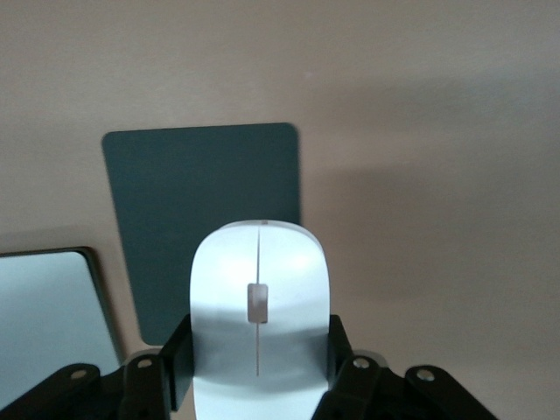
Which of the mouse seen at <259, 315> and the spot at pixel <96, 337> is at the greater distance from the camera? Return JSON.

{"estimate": "spot at pixel <96, 337>"}

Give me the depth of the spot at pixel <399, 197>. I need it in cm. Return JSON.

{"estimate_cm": 28.1}

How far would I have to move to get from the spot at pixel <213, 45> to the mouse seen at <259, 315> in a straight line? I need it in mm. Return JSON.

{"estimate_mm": 210}

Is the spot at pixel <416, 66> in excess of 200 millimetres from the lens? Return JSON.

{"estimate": true}

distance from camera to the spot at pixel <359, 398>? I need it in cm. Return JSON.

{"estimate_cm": 8.9}

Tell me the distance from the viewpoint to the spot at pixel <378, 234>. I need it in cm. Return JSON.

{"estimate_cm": 29.2}

